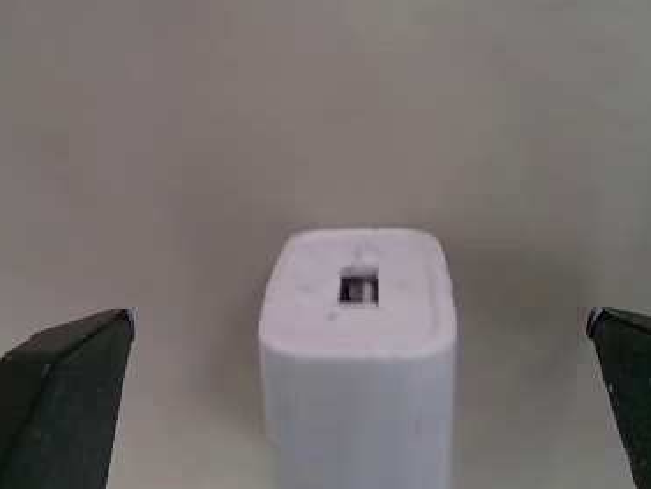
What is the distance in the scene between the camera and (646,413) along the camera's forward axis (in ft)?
0.290

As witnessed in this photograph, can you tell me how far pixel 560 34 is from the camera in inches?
3.61

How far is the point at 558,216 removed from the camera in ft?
0.333

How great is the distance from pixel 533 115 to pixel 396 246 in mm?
25

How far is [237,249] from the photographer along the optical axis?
0.106m

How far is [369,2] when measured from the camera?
91 mm

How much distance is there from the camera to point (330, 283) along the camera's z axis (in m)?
0.090

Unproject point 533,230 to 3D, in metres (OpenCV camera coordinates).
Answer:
(0.030, -0.002, 0.103)

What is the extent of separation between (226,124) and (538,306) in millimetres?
54

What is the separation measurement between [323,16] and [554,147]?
0.036 metres

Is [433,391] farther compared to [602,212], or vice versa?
[602,212]

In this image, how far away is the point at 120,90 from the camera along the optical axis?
98 mm

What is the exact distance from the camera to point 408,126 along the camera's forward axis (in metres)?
0.098

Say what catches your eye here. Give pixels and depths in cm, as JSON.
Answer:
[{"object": "charger", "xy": [359, 419], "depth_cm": 7.9}]

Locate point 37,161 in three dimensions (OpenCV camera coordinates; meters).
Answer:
(-0.043, -0.012, 0.102)

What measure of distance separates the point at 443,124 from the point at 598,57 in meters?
0.021

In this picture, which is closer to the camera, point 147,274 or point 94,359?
point 94,359
